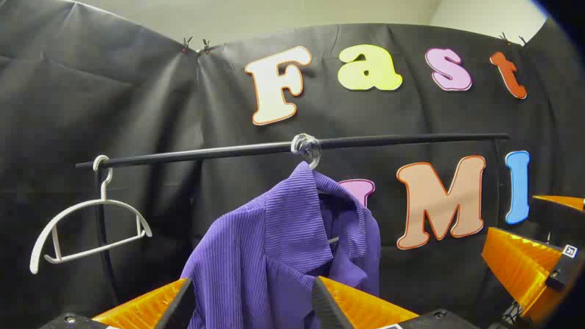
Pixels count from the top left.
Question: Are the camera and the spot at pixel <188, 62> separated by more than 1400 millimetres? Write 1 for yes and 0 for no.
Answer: 0

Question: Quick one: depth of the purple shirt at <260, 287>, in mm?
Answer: 222 millimetres

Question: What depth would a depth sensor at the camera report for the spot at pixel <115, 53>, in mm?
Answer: 508 millimetres

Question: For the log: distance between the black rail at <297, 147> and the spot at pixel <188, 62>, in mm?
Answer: 822 millimetres

